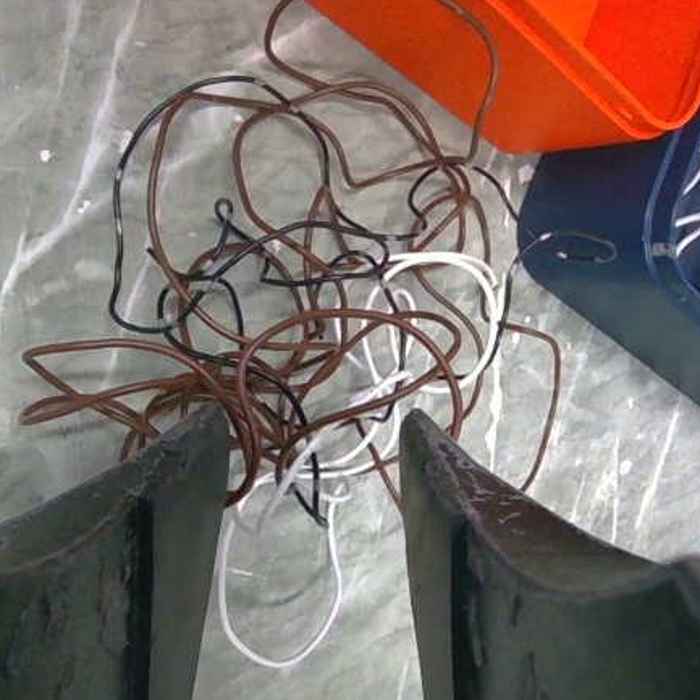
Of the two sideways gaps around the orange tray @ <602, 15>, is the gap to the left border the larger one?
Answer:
yes
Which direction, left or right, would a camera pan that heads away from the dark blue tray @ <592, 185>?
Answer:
left
